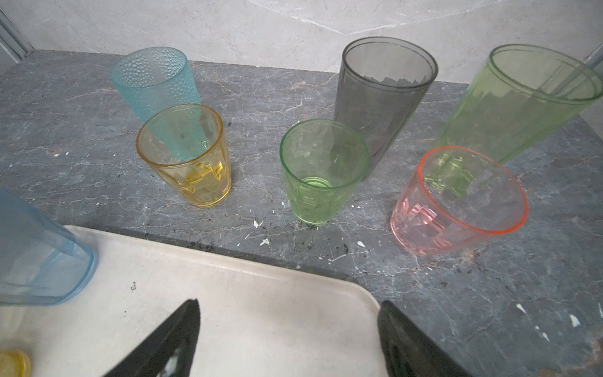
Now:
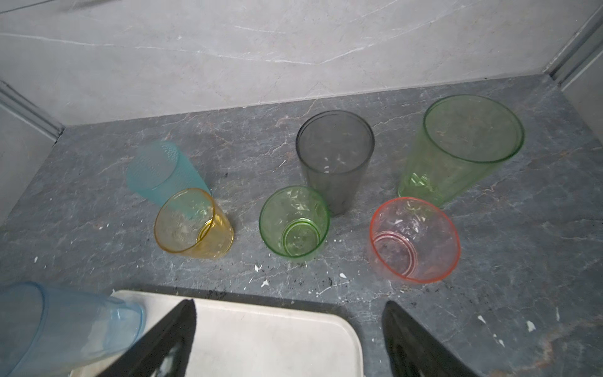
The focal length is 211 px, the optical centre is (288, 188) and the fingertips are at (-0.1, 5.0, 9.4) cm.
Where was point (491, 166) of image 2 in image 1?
[573, 107]
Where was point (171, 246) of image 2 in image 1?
[154, 159]
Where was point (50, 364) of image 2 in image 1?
out of view
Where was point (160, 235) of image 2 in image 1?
[144, 147]
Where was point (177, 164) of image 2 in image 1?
[181, 71]
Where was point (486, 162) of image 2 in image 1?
[569, 101]
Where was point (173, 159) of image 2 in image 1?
[176, 64]
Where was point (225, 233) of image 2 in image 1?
[223, 177]
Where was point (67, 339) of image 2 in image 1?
out of view
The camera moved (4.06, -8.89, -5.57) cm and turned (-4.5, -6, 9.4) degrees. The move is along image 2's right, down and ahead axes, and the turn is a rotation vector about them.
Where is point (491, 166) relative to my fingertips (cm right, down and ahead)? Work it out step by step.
Same point in image 1: (573, 107)
Lens distortion: small
Without the rotation = (573, 107) rotated by (4.5, 6, -9.4) degrees = (639, 12)
Disparity in y = 12 − 166 = -154 px
Pixels from centre = 12 − 188 = -176 px
Depth = (focal length × move down − pixels from centre × move ahead) ÷ disparity = (211 × (-8.89) − (-176) × (-5.57)) ÷ (-154) = (-1875.79 − 980.32) ÷ (-154) = -2856.11 ÷ (-154) = 18.5 cm
Right of the camera ≈ 17.9 cm
Down from the camera ≈ -1.8 cm
From the fingertips = (right, down, depth) − fingertips = (17.9, -1.8, 18.5) − (-0.1, 5.0, 9.4) = (18.0, -6.8, 9.1) cm
Between the fingers? no
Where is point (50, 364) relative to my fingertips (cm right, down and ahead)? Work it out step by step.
Same point in image 1: out of view, so can't triangulate
Estimated depth ≈ 19.6 cm
Right of the camera ≈ -22.2 cm
Down from the camera ≈ 15.4 cm
From the fingertips = (right, down, depth) − fingertips = (-22.2, 15.4, 19.6) − (-0.1, 5.0, 9.4) = (-22.1, 10.4, 10.2) cm
Between the fingers? no
